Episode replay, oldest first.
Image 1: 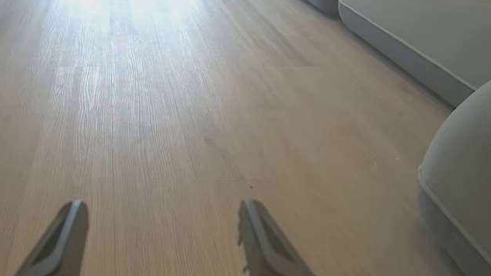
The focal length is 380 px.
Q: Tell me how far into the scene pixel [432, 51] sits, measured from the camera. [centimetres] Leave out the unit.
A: 129
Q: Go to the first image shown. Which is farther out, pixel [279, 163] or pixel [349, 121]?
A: pixel [349, 121]
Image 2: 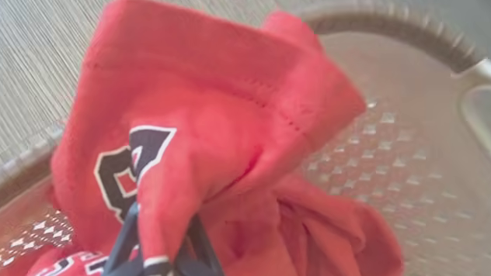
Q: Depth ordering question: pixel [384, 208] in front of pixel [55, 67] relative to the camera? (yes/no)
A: yes
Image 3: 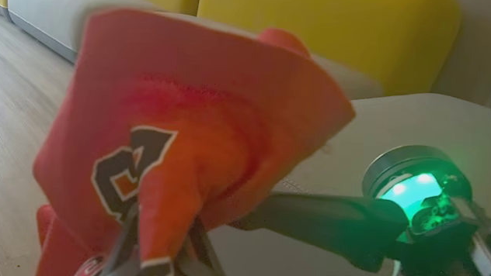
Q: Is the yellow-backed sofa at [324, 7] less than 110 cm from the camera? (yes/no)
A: no
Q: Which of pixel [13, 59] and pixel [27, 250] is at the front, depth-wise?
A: pixel [27, 250]
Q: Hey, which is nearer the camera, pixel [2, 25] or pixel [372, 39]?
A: pixel [372, 39]
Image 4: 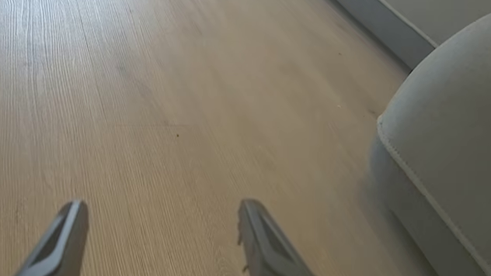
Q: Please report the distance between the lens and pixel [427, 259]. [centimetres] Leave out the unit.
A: 58
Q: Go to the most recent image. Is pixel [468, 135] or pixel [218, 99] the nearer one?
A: pixel [468, 135]
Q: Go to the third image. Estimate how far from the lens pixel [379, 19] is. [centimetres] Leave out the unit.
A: 145
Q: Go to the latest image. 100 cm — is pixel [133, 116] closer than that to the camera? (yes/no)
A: yes
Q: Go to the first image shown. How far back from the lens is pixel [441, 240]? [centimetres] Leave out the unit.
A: 73
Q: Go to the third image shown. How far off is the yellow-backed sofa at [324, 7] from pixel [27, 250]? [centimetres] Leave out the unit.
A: 136
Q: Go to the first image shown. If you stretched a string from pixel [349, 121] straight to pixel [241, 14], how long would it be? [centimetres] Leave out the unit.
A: 94
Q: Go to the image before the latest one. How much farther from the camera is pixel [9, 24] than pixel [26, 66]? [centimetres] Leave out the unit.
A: 67
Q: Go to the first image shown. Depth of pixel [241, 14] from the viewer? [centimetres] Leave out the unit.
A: 185
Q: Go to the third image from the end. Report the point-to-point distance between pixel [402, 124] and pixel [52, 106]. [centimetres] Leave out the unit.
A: 24
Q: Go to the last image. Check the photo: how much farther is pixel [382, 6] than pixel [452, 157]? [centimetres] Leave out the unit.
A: 62
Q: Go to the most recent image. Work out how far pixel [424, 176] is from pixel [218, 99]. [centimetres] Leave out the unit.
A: 38
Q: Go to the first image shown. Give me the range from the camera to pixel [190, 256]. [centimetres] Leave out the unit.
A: 67
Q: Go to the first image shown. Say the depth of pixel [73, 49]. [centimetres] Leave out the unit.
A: 131
